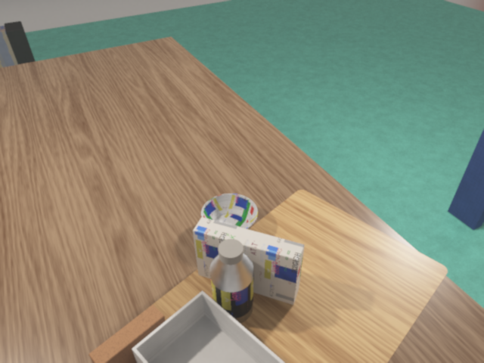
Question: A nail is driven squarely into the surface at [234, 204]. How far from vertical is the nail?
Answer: 59°.

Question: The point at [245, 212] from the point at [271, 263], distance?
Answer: 6.9 inches.

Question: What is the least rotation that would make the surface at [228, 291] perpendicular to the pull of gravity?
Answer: 90°.

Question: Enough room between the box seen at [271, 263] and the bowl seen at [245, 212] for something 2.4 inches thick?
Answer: No.

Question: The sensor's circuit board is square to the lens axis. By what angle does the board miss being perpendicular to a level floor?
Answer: 39°.

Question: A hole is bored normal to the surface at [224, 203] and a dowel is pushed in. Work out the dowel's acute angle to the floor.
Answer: 29°.

